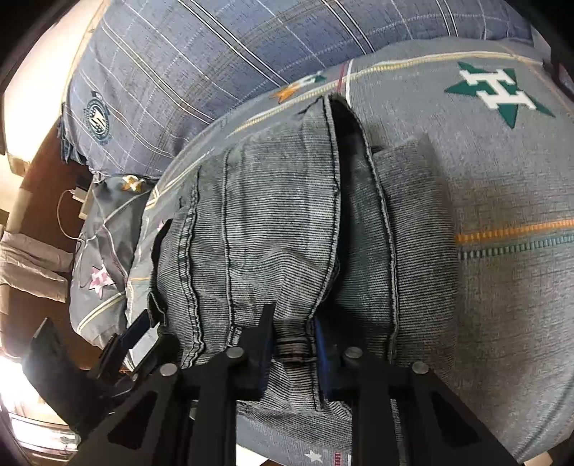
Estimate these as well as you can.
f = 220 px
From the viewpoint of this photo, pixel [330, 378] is 7 centimetres away.
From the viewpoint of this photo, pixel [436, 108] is 11 centimetres away.
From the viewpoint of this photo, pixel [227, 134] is 27 centimetres away.
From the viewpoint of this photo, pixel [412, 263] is 10 centimetres away.
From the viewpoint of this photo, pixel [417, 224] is 10 centimetres away.
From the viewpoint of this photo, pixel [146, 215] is 42 centimetres away.
